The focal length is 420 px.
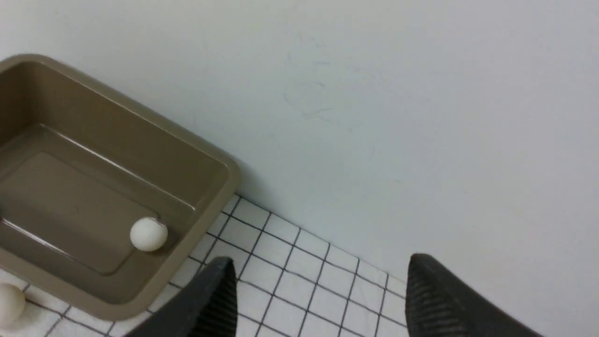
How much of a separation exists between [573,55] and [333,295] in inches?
14.79

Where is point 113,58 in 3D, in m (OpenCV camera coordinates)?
(-0.231, -0.139, 0.505)

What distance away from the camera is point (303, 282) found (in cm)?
54.9

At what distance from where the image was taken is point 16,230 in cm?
46.2

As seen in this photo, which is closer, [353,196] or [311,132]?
[311,132]

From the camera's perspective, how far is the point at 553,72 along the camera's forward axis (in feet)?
1.135

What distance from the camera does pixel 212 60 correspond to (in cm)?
45.6

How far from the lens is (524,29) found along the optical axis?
331mm

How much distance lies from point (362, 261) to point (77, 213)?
1.208ft

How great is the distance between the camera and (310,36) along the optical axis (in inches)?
15.69

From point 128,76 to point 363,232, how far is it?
35.3 cm

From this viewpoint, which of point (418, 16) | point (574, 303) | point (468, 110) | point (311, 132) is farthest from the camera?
point (574, 303)

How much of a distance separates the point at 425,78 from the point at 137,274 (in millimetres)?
369

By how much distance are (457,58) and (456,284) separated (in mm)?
313

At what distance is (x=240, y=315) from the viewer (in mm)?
494

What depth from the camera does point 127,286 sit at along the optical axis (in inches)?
18.35

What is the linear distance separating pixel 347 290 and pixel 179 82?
337mm

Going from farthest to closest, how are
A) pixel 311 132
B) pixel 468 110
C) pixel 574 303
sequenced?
pixel 574 303
pixel 311 132
pixel 468 110

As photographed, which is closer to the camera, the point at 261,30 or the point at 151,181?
the point at 261,30

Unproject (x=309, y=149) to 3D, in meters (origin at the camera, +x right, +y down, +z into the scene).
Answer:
(0.001, -0.031, 0.494)

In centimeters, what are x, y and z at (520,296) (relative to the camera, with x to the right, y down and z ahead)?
(27.0, 15.3, 54.4)

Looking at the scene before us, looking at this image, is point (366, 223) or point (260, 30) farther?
point (366, 223)

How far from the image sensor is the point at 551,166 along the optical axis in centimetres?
40.6
